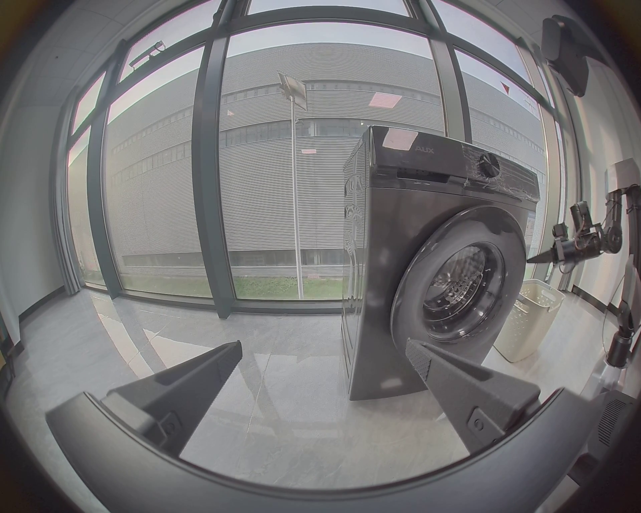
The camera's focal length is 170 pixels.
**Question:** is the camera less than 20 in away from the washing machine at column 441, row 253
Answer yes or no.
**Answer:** yes

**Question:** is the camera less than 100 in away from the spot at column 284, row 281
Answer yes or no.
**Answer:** yes

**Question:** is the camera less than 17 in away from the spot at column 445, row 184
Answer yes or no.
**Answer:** yes

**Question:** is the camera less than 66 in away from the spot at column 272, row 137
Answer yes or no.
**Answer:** yes

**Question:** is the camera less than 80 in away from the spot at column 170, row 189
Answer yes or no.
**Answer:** yes

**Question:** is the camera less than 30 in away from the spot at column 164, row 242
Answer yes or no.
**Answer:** no

